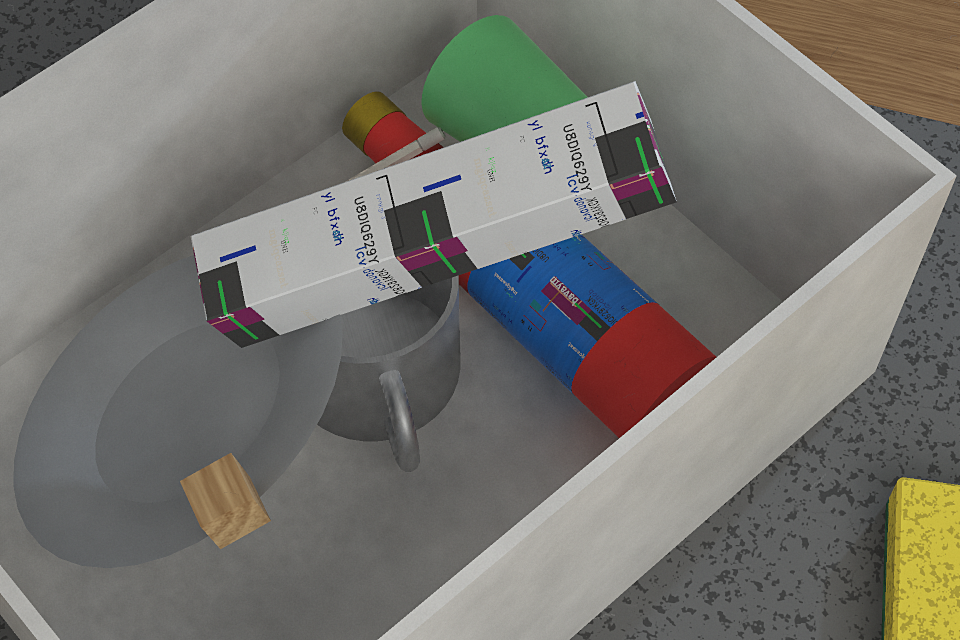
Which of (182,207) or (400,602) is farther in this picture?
(182,207)

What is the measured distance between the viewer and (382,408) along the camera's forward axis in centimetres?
80.1

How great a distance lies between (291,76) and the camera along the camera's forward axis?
2.814 feet

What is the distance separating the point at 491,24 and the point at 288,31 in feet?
0.329

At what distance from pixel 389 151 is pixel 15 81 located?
0.761 feet

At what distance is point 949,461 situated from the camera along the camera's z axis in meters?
0.827

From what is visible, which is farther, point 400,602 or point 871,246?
point 400,602

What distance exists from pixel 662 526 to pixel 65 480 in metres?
0.269

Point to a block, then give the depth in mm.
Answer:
[225, 501], 673 mm

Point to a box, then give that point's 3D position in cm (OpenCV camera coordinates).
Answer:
[433,217], at (-1.9, -4.3, 70.3)

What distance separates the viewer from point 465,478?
81.9 cm

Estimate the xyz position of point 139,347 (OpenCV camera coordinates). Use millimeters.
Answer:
(-161, 13, 802)

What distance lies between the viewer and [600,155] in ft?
2.271

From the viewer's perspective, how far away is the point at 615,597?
788 millimetres

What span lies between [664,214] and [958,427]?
18.6cm

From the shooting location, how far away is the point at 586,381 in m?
0.799

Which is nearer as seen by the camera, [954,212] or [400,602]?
[400,602]

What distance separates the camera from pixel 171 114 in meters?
0.809

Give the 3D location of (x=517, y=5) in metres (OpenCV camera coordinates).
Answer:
(0.020, -0.167, 0.900)
